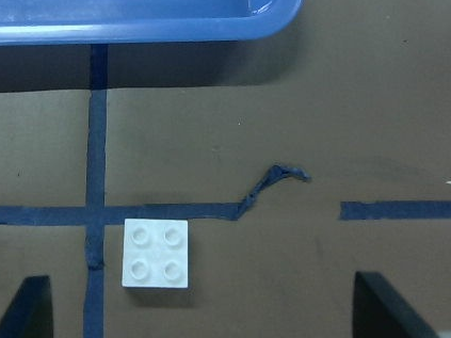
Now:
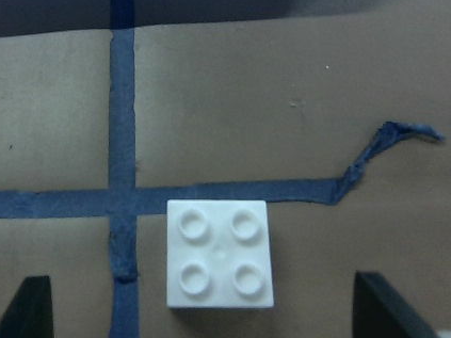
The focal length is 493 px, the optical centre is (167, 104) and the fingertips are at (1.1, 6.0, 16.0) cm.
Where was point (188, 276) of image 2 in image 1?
[135, 268]
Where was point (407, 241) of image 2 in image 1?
[279, 246]
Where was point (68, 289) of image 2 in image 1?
[58, 274]
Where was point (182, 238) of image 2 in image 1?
[133, 244]
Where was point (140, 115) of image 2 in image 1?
[109, 155]
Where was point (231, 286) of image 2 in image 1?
[162, 275]
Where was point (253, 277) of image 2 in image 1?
[176, 269]
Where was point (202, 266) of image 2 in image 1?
[144, 262]
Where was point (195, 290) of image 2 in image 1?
[140, 277]
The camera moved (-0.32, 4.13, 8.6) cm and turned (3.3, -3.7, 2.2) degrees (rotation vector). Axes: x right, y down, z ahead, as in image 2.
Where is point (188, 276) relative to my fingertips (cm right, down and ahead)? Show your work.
Match in image 1: (135, 268)
Lens distortion: small
Without the rotation = (135, 268) rotated by (-3.3, 3.7, -2.2) degrees = (174, 300)
Shift in y = 300 - 276 = 24 px
Pixels from centre = 300 - 104 = 196 px
Depth = (focal length · move down - pixels from centre · move ahead) / shift = (493 · 4.13 - 196 · 8.6) / 24 = (2036.09 - 1685.6) / 24 = 350.49 / 24 = 14.6 cm
Right of the camera = (x - centre x) · depth / focal length = (188 - 167) · 14.6 / 493 = 0.6 cm
Down from the camera = (y - centre y) · depth / focal length = (276 - 104) · 14.6 / 493 = 5.1 cm
Offset = (right, down, depth) - fingertips = (0.6, 5.1, 14.6) - (1.1, 6.0, 16.0) = (-0.5, -0.9, -1.4) cm
Would closing now pinch that exact spot? maybe
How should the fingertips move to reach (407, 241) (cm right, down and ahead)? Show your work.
Match in image 1: (279, 246)
Lens distortion: small
Without the rotation = (279, 246) rotated by (-3.3, 3.7, -2.2) degrees = (322, 275)
Shift in x = 322 - 407 = -85 px
Pixels from centre = 322 - 167 = 155 px
Depth = (focal length · move right - pixels from centre · move ahead) / shift = (493 · (-0.32) - 155 · 8.6) / (-85) = (-157.76 - 1333) / (-85) = -1490.76 / (-85) = 17.5 cm
Right of the camera = (x - centre x) · depth / focal length = (407 - 167) · 17.5 / 493 = 8.5 cm
Down from the camera = (y - centre y) · depth / focal length = (241 - 104) · 17.5 / 493 = 4.9 cm
Offset = (right, down, depth) - fingertips = (8.5, 4.9, 17.5) - (1.1, 6.0, 16.0) = (7.4, -1.1, 1.5) cm
Would closing now pinch that exact spot? no
